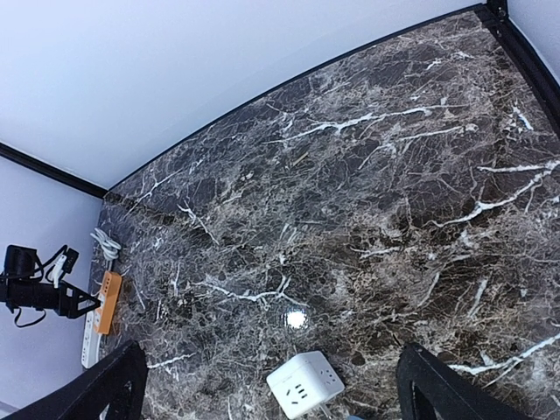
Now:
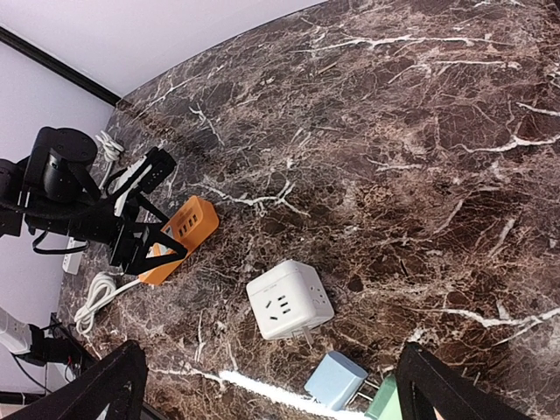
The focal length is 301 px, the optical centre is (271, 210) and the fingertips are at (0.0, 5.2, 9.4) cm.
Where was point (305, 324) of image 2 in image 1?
[322, 402]
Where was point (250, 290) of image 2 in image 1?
[270, 382]
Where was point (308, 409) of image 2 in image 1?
out of view
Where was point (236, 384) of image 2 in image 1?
out of view
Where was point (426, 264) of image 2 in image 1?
[415, 334]
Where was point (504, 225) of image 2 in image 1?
[478, 287]
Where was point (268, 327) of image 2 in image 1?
[291, 411]
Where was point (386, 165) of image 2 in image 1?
[368, 252]
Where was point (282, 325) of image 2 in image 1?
[302, 408]
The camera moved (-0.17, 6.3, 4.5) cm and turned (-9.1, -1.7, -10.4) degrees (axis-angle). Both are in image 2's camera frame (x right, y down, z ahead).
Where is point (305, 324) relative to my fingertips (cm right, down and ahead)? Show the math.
In image 1: (322, 402)
Lens distortion: too large to triangulate
Depth ≈ 24.8 cm
Right of the camera ≈ 3.0 cm
Down from the camera ≈ 9.9 cm
Offset = (right, down, depth) - fingertips = (3.0, 9.9, 24.8) - (0.0, 5.2, 9.4) = (3.0, 4.7, 15.4) cm
If I closed now, would that point be between the fingertips? no
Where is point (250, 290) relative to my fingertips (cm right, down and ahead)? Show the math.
In image 1: (270, 382)
Lens distortion: too large to triangulate
Depth ≈ 27.4 cm
Right of the camera = (x - centre x) · depth / focal length = (250 - 271) · 27.4 / 301 = -1.9 cm
Down from the camera = (y - centre y) · depth / focal length = (290 - 210) · 27.4 / 301 = 7.3 cm
Offset = (right, down, depth) - fingertips = (-1.9, 7.3, 27.4) - (0.0, 5.2, 9.4) = (-1.9, 2.1, 18.0) cm
If I closed now, would that point be between the fingertips? no
